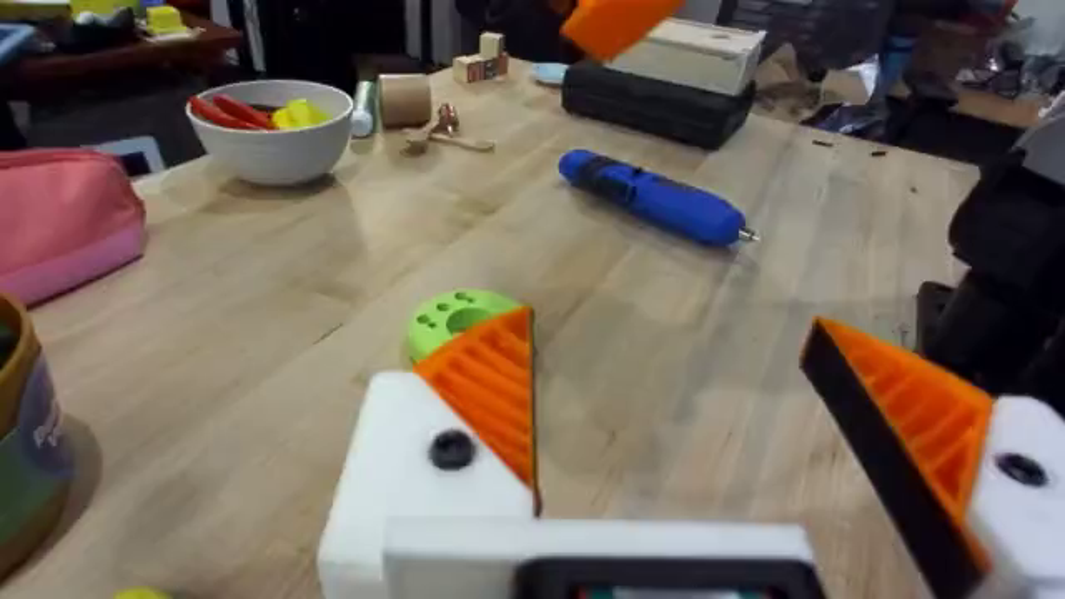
**Question:** which one closer to camera, the green disc located at (460, 308) or the white bowl? Return JSON.
**Answer:** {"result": "green disc"}

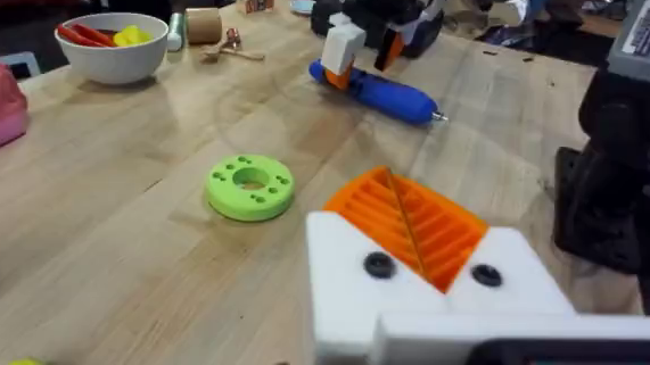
**Question:** which one closer to camera, the green disc or the white bowl? Return JSON.
**Answer:** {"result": "green disc"}

